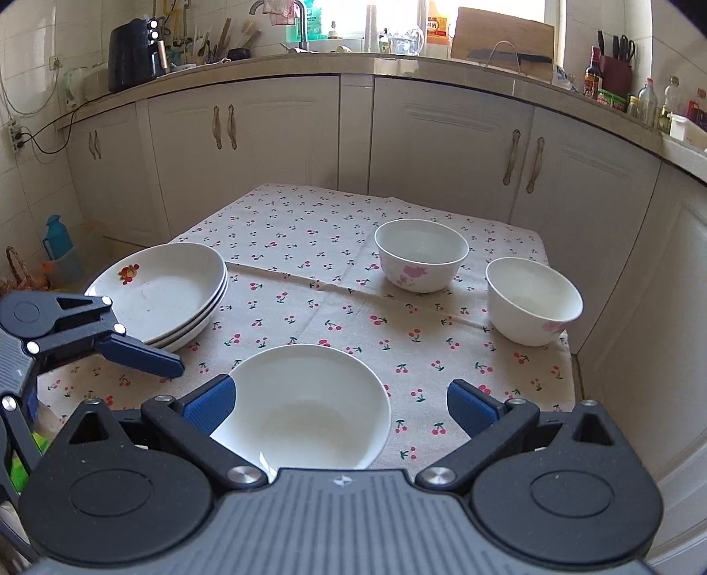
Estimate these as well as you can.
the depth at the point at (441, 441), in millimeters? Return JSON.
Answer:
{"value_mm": 229}
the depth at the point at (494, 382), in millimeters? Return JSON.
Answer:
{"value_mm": 270}
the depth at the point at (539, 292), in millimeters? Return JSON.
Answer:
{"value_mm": 331}
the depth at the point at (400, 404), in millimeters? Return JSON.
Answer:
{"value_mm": 258}
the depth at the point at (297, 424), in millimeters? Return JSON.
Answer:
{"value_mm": 230}
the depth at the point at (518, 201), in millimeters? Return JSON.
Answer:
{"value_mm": 705}
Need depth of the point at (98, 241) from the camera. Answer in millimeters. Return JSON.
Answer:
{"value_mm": 1391}
